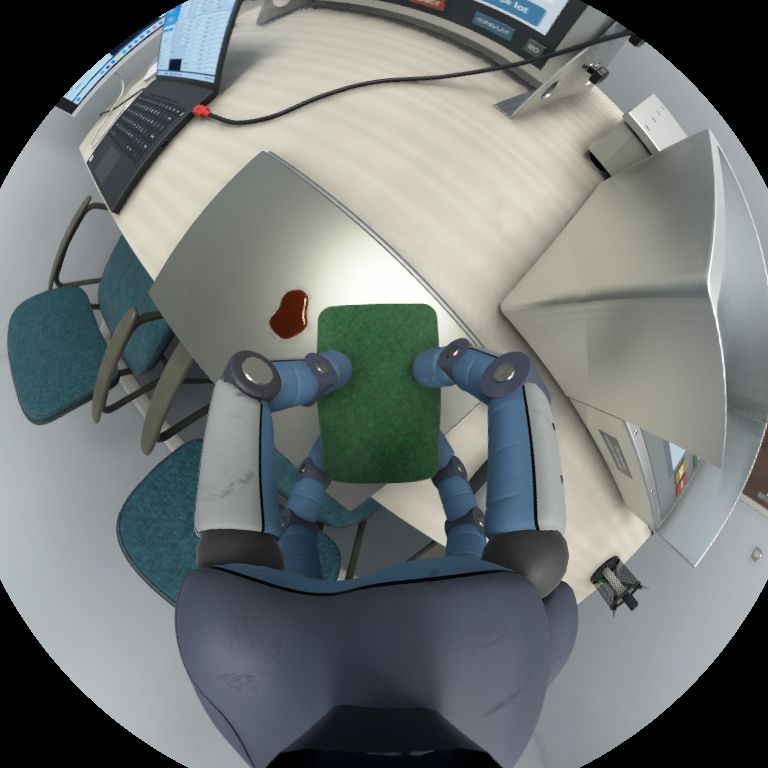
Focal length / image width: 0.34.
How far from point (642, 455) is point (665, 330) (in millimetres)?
183

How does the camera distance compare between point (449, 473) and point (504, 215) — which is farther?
point (504, 215)

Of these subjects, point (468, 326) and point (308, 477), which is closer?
point (308, 477)

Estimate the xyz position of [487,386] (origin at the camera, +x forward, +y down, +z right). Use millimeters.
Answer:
(73, 1, 31)

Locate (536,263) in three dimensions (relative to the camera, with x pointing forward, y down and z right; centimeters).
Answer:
(19.4, -11.2, 14.1)

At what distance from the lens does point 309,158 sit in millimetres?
183

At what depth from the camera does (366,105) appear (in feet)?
0.546

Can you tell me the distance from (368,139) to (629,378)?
301 millimetres

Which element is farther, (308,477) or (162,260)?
(162,260)

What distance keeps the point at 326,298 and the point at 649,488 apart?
389 millimetres

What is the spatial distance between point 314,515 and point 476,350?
0.363 feet

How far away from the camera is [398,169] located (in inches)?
7.38

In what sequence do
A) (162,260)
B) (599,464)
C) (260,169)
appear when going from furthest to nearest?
(599,464) → (162,260) → (260,169)

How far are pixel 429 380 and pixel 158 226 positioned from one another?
14.09 inches

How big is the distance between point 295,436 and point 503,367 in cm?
19.0

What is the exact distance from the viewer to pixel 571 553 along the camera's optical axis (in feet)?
0.949

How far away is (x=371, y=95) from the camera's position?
0.162m

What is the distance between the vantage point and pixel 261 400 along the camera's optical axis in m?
0.066

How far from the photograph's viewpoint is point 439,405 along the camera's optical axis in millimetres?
130

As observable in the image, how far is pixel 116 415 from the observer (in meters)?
0.737

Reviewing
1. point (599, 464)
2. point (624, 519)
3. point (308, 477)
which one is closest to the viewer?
point (308, 477)

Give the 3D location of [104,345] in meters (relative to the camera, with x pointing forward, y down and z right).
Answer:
(0.408, -0.106, -0.767)

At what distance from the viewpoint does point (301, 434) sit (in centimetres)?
21.5
